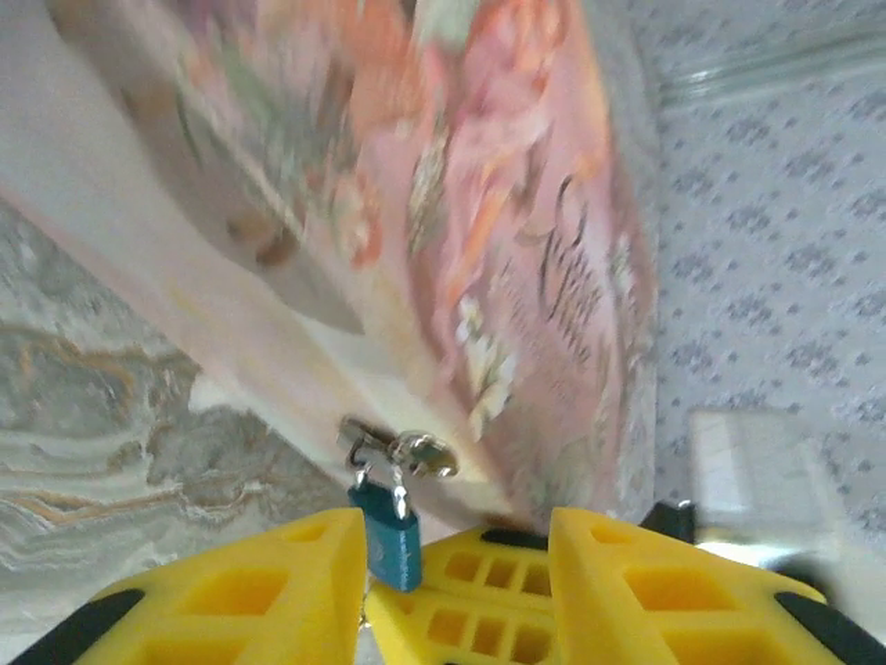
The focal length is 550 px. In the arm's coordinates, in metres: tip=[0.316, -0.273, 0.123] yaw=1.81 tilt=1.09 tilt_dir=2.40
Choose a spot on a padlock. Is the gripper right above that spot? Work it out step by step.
Padlock: at (392, 522)
Where the gripper would land: (129, 473)
Offset right in the image: about 0.040 m
Offset up in the image: about -0.013 m
Image right, in the arm's axes = (cos(yaw), sin(yaw)) = (cos(1.81), sin(1.81)) = (-0.237, 0.972)
Image up, in the arm's axes = (-sin(yaw), cos(yaw)) = (-0.972, -0.237)
Move = offset right * image right + offset up * image up = 0.040 * (-0.237, 0.972) + (-0.013) * (-0.972, -0.237) = (0.003, 0.042) m
New position = tip + move = (0.316, -0.273) + (0.003, 0.042) = (0.319, -0.231) m
Length of the move = sqrt(0.003^2 + 0.042^2) = 0.042 m
Lined up (within 0.02 m)? 0.042 >= 0.02, so no
